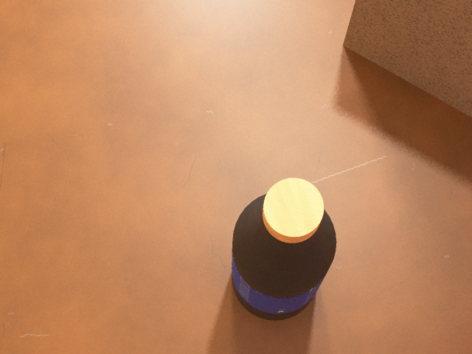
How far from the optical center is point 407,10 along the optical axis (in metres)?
0.720

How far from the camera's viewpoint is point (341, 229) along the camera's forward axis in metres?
0.799

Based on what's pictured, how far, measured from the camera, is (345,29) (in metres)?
0.834

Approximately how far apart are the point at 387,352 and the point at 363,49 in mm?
216

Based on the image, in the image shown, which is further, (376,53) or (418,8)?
(376,53)

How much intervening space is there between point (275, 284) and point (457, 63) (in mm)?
212

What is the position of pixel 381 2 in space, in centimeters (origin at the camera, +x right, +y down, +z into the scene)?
(9.3, -11.2, 73.0)

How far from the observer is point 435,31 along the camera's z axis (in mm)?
724

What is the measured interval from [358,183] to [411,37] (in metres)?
0.115

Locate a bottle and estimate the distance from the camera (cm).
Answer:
(282, 250), 60.1 cm

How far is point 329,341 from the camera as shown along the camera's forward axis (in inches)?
30.71

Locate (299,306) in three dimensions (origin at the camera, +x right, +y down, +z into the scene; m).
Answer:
(0.041, 0.083, 0.734)

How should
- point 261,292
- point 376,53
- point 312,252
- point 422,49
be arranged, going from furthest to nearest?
point 376,53, point 422,49, point 261,292, point 312,252

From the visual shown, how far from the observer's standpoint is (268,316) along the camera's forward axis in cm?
76.1

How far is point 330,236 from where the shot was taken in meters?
0.645

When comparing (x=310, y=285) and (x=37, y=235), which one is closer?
(x=310, y=285)

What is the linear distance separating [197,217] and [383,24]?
0.185m

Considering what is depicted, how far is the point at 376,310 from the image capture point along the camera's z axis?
2.577ft
